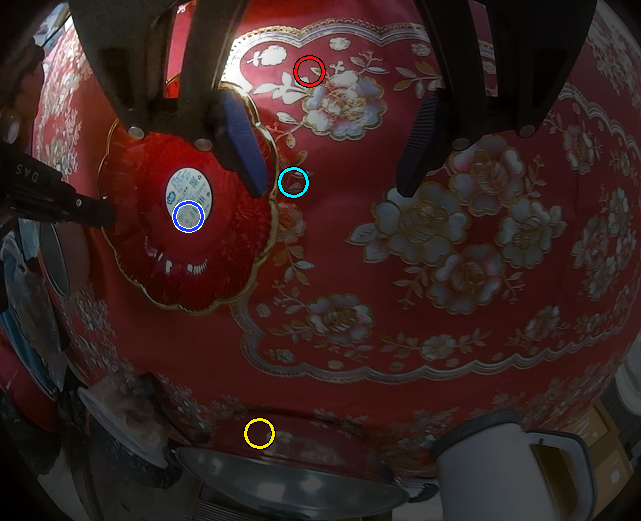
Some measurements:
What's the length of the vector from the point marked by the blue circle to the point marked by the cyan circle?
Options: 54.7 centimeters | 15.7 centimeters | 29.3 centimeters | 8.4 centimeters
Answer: 8.4 centimeters
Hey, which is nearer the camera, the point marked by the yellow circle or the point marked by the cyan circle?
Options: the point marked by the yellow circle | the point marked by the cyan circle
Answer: the point marked by the cyan circle
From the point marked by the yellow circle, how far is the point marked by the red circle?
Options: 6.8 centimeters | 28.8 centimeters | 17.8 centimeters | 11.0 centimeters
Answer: 28.8 centimeters
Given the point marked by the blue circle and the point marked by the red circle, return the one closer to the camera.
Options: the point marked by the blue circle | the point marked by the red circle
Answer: the point marked by the red circle
